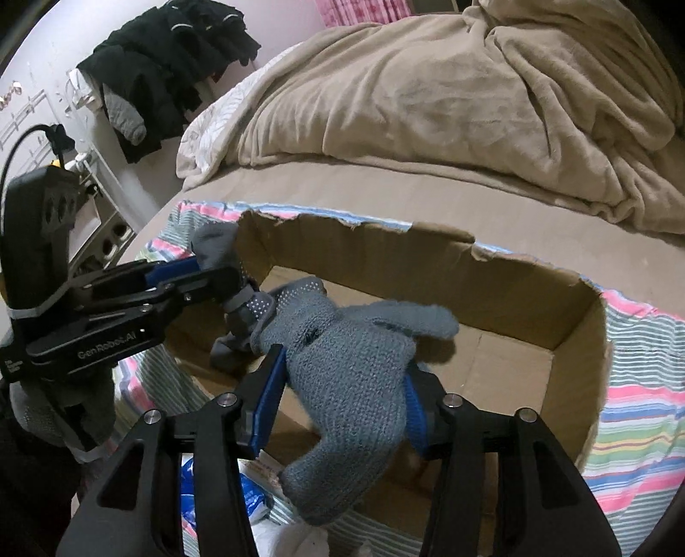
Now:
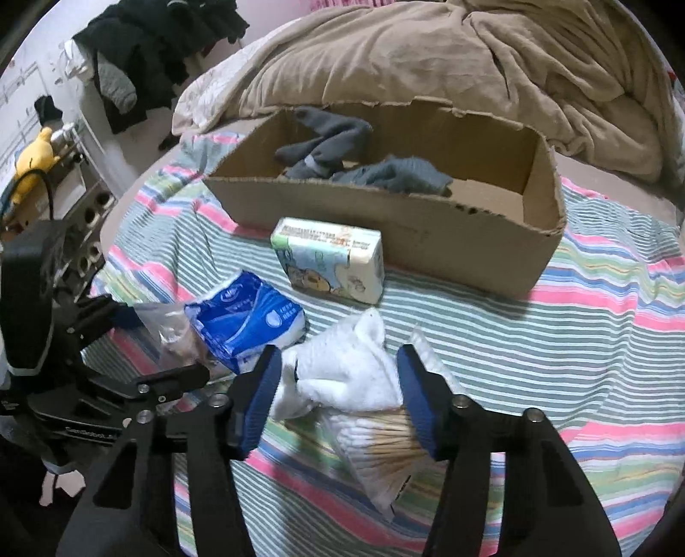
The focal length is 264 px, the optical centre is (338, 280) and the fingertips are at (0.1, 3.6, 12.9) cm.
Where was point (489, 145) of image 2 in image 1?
[522, 299]
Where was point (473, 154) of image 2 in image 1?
[496, 305]
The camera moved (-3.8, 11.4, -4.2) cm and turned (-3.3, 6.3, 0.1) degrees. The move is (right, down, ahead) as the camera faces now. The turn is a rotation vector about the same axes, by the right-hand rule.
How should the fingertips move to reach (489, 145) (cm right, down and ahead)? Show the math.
Same point in image 1: (522, 299)
Lens distortion: too large to triangulate
Estimated depth: about 17.1 cm
Right of the camera: about 12.5 cm
Down from the camera: about -11.1 cm
From the fingertips = (right, down, depth) - fingertips = (12.5, -11.1, 17.1) - (0.1, 3.6, 12.9) = (12.4, -14.7, 4.2) cm
Between the fingers? no
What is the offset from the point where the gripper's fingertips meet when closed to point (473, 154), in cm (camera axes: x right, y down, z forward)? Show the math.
Same point in image 1: (496, 305)
Lens distortion: too large to triangulate
Estimated depth: about 18.5 cm
Right of the camera: about 11.5 cm
Down from the camera: about -10.7 cm
From the fingertips = (right, down, depth) - fingertips = (11.5, -10.7, 18.5) - (0.1, 3.6, 12.9) = (11.4, -14.3, 5.6) cm
Between the fingers? no
